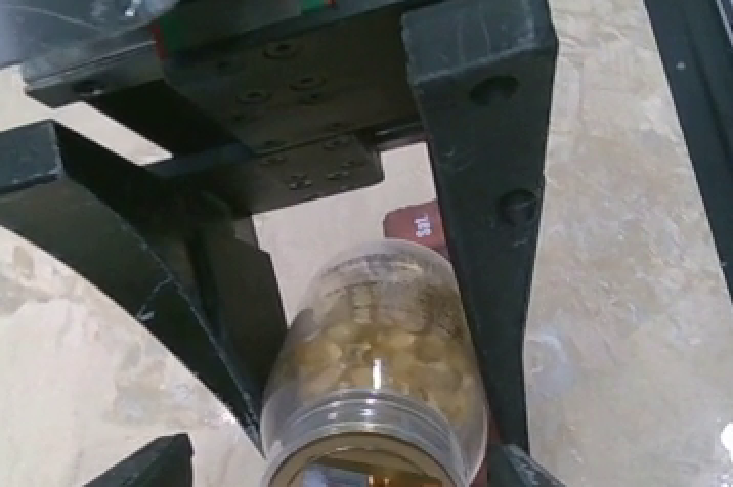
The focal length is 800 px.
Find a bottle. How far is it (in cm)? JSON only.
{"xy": [375, 408], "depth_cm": 14.9}
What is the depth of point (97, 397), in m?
0.41
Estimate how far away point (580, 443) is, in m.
0.33
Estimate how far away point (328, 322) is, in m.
0.18
